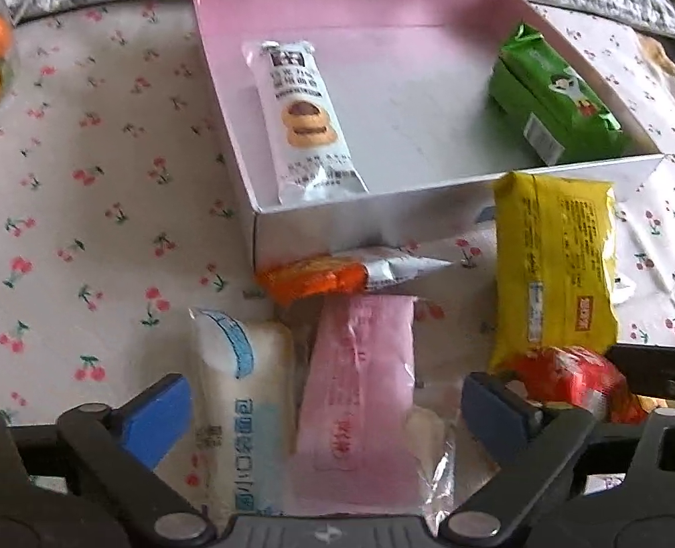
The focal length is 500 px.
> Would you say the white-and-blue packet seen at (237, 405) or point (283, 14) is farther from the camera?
point (283, 14)
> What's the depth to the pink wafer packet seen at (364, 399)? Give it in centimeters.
16.4 cm
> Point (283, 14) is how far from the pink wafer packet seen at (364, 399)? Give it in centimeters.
26.9 cm
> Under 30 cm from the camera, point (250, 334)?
yes
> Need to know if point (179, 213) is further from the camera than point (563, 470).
yes
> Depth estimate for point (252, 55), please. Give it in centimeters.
27.1 cm
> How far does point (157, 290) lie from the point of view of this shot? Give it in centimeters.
21.3 cm
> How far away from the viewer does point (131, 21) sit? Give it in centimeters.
30.8 cm
